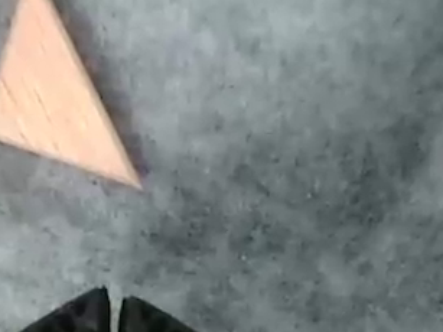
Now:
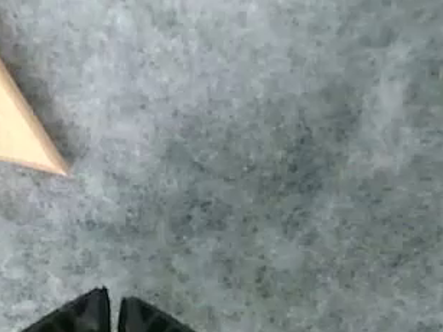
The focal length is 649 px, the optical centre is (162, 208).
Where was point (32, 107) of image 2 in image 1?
[111, 118]
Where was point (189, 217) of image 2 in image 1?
[250, 238]
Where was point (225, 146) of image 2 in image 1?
[292, 172]
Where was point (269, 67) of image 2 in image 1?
[343, 100]
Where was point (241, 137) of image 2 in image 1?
[309, 166]
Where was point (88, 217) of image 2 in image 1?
[152, 229]
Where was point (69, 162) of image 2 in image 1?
[141, 174]
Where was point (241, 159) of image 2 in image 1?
[306, 186]
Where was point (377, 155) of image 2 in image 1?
[439, 195]
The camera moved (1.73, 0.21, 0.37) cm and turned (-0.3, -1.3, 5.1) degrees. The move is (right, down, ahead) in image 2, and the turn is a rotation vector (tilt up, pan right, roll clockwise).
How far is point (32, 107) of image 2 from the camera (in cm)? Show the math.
In image 1: (111, 118)
Lens distortion: small
With the camera's turn undone = (111, 118) rotated by (0.3, 1.3, -5.1) degrees = (118, 119)
Parallax in x = 118 - 32 = 86 px
Pixels from centre = 118 - 162 = -44 px
Depth = (focal length * move right - pixels from centre * move ahead) / parallax = (649 * 1.73 - (-44) * 0.37) / 86 = (1122.77 - (-16.28)) / 86 = 1139.05 / 86 = 13.2 cm
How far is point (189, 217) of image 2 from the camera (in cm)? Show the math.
In image 1: (250, 238)
Lens distortion: small
With the camera's turn undone = (250, 238) rotated by (0.3, 1.3, -5.1) degrees = (267, 226)
Parallax in x = 267 - 189 = 78 px
Pixels from centre = 267 - 162 = 105 px
Depth = (focal length * move right - pixels from centre * move ahead) / parallax = (649 * 1.73 - 105 * 0.37) / 78 = (1122.77 - 38.85) / 78 = 1083.92 / 78 = 13.9 cm
